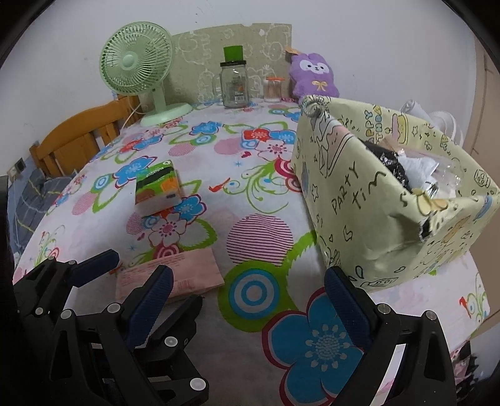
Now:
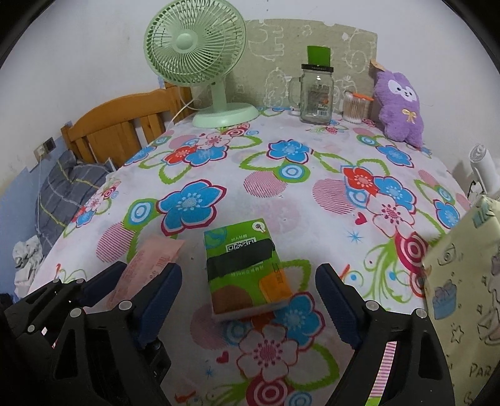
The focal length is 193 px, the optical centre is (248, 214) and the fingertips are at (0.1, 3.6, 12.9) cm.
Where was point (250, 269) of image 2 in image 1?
[157, 180]
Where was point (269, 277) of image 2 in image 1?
[166, 180]
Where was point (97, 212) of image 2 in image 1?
[71, 193]
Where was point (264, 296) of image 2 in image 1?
[161, 189]
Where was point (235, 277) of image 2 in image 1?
[149, 185]
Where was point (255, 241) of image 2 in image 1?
[163, 168]
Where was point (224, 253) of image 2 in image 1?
[145, 178]
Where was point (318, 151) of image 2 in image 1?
[228, 124]
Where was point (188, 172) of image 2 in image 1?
[134, 154]
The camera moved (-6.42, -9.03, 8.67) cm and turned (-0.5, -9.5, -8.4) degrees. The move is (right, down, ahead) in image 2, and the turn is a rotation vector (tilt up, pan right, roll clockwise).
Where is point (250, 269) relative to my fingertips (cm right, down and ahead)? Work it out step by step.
Match in image 1: (157, 180)
Lens distortion: small
Without the rotation = (157, 180) rotated by (0.5, 9.5, 8.4) degrees = (199, 170)
Shift in y = 170 - 269 = -99 px
Pixels from centre = 170 - 214 = -44 px
Depth = (focal length * move down - pixels from centre * move ahead) / shift = (193 * (-9.03) - (-44) * 8.67) / (-99) = (-1742.79 - (-381.48)) / (-99) = -1361.31 / (-99) = 13.8 cm
Right of the camera ~ 0.1 cm
Down from the camera ~ 4.1 cm
From the fingertips = (right, down, depth) - fingertips = (0.1, 4.1, 13.8) - (0.1, 3.6, 12.9) = (0.0, 0.5, 0.9) cm
Would the fingertips close on that exact spot? maybe
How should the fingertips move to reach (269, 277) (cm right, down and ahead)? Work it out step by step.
Match in image 1: (166, 180)
Lens distortion: small
Without the rotation = (166, 180) rotated by (0.5, 9.5, 8.4) degrees = (207, 171)
Shift in y = 171 - 277 = -106 px
Pixels from centre = 171 - 214 = -43 px
Depth = (focal length * move down - pixels from centre * move ahead) / shift = (193 * (-9.03) - (-43) * 8.67) / (-106) = (-1742.79 - (-372.81)) / (-106) = -1369.98 / (-106) = 12.9 cm
Right of the camera ~ 1.5 cm
Down from the camera ~ 4.4 cm
From the fingertips = (right, down, depth) - fingertips = (1.5, 4.4, 12.9) - (0.1, 3.6, 12.9) = (1.4, 0.8, 0.0) cm
Would the fingertips close on that exact spot? yes
